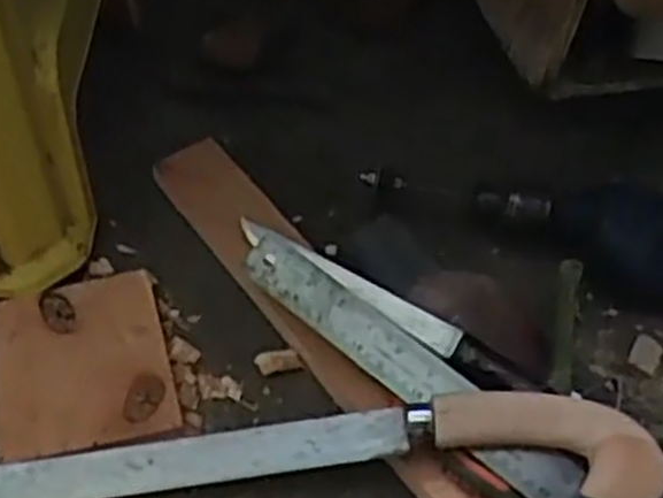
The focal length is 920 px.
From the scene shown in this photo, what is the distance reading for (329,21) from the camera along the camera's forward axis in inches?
33.53

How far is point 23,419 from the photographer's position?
1.939 feet

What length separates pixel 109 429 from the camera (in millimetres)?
596

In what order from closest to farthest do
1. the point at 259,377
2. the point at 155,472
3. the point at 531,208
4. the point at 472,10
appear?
1. the point at 155,472
2. the point at 259,377
3. the point at 531,208
4. the point at 472,10

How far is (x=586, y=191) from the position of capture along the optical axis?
0.733m

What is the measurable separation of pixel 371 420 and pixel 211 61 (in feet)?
1.175

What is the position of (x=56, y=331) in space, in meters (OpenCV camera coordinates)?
(-0.193, 0.058, 0.632)

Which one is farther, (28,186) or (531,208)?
(531,208)

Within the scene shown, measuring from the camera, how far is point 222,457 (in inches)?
22.47

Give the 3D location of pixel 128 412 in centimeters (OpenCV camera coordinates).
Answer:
(-13.6, 10.9, 60.2)

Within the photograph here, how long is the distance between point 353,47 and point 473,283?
0.279 m

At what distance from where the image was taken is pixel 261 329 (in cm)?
67.7

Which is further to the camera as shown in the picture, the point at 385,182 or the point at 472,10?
the point at 472,10

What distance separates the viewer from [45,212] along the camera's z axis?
64.0cm

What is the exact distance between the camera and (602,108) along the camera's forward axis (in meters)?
0.831

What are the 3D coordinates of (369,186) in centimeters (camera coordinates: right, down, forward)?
(2.9, -4.8, 72.1)

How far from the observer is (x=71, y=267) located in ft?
2.224

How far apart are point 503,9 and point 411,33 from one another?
0.087 m

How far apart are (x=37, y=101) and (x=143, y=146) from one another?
191 mm

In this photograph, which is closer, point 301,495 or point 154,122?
point 301,495

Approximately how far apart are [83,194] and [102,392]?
5.83 inches

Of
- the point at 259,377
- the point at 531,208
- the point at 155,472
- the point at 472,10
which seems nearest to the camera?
the point at 155,472

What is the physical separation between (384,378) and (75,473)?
0.683ft
